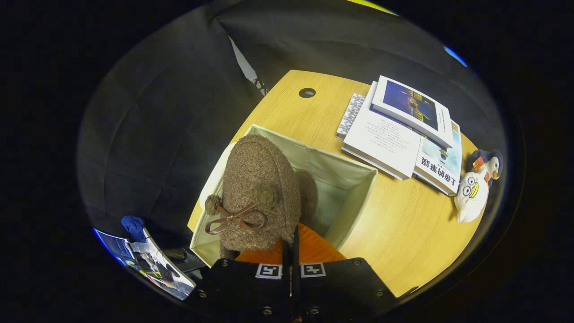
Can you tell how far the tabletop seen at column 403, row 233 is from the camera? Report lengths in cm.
24.4 cm
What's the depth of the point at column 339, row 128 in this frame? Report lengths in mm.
334 mm
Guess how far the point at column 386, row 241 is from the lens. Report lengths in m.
0.252 m
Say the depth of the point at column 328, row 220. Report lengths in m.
0.299 m
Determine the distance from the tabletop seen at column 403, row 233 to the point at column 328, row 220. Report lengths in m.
0.206 m
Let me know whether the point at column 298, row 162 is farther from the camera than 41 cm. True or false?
false
